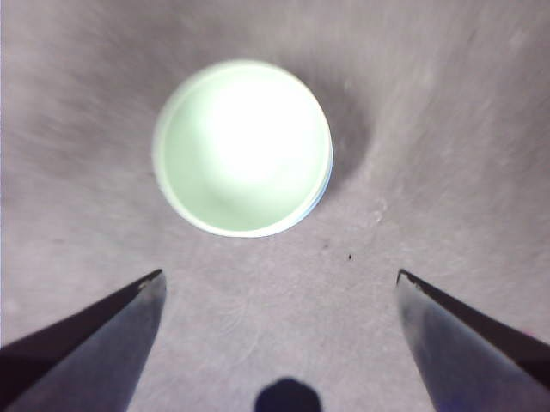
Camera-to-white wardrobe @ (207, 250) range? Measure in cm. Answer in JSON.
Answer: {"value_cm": null}
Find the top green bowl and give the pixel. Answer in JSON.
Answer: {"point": [243, 146]}
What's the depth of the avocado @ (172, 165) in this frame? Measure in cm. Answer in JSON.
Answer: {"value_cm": null}
